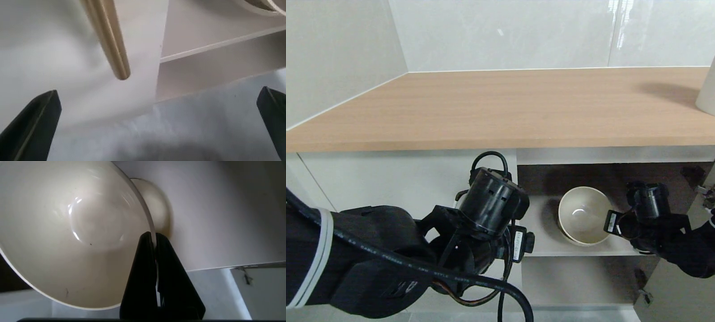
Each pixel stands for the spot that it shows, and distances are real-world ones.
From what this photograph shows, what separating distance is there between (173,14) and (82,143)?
0.476m

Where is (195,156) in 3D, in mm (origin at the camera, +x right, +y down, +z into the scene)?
(141, 206, 709)

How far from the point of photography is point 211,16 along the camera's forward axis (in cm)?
36.6

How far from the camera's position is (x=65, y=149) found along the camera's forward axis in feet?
2.320

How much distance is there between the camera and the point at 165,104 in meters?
0.741

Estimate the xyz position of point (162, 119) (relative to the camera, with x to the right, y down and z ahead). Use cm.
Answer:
(5.4, 10.8, 72.9)

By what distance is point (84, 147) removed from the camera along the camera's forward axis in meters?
0.709

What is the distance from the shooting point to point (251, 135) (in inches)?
28.41

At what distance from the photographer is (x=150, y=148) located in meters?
0.712

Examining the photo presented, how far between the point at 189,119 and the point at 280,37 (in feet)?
0.982

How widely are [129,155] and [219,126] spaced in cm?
25.6

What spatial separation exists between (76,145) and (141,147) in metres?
0.174

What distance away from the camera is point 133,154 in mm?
709

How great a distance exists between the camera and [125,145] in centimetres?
71.3

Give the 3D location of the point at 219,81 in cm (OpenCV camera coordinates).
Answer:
(17.6, 0.4, 63.0)

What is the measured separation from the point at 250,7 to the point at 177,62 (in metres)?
0.290

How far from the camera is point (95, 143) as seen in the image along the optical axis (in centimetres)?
71.2

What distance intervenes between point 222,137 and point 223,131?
1.8 centimetres
